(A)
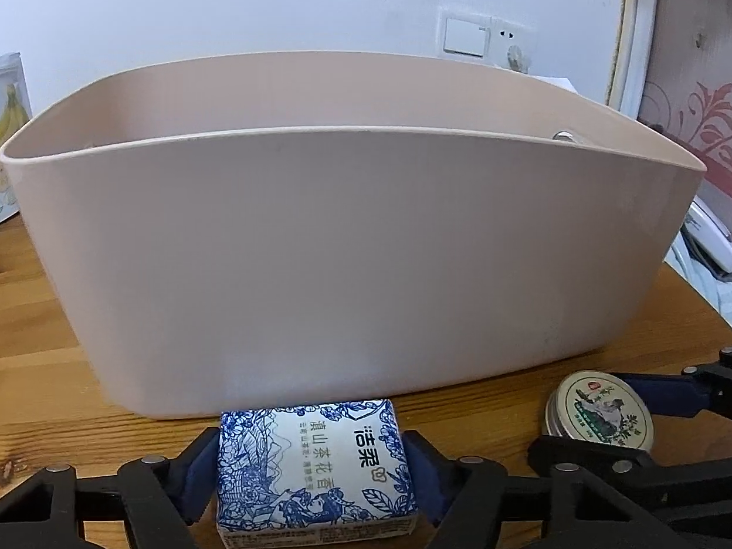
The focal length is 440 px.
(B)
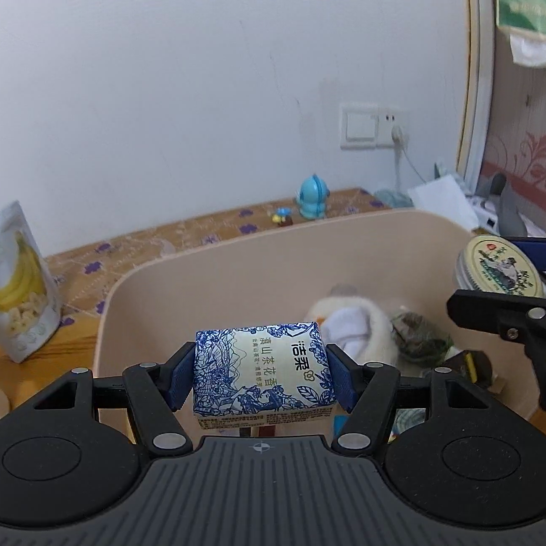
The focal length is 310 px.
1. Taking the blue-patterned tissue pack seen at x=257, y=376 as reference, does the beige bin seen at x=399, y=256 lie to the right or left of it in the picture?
right
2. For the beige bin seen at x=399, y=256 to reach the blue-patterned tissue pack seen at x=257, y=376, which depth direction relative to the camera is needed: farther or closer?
closer
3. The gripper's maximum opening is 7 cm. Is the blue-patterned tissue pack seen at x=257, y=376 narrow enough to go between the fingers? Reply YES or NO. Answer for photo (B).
YES
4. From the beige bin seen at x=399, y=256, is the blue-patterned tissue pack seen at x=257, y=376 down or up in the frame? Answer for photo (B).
down
